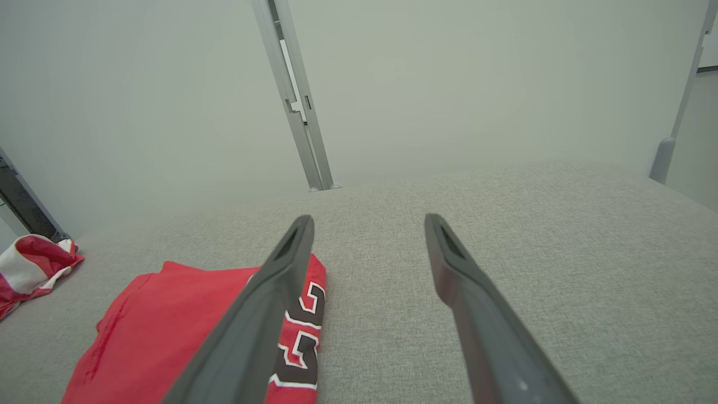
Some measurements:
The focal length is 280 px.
From the lens, point column 313, row 184 is about 0.84 meters away.
Point column 61, row 318 sits 0.32 meters from the camera.
The camera sees point column 61, row 263 at a depth of 0.40 meters.
By my estimate, point column 345, row 26 is 0.64 meters from the camera.
Of point column 450, row 96 and point column 275, row 160, the one sitting further away is point column 275, row 160.
From the viewpoint of this photo, point column 432, row 66 is 0.67 meters away.
In the real scene, point column 450, row 96 and point column 275, row 160 are separated by 0.51 meters, point to point.
